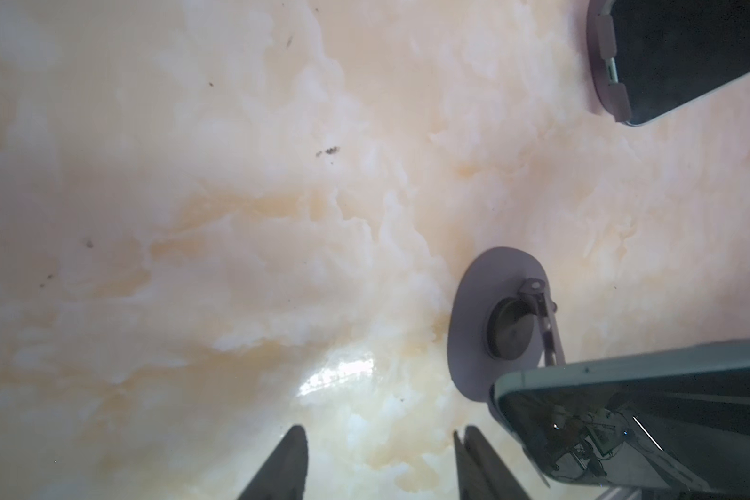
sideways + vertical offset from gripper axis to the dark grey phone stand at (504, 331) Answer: Right by 69 mm, down by 20 mm
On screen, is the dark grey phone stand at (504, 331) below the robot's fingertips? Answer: No
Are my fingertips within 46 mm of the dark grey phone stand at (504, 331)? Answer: No
